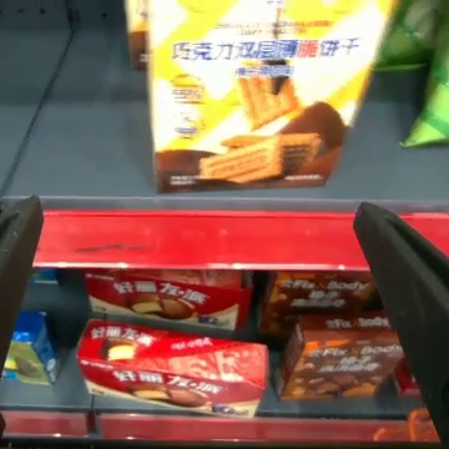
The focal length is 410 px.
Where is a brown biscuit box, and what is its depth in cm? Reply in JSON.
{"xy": [306, 292], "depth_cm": 56.2}
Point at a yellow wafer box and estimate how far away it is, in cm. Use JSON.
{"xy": [262, 62], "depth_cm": 20.7}
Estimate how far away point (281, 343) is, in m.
0.654
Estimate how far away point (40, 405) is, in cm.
58.1
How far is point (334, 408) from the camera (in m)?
0.568
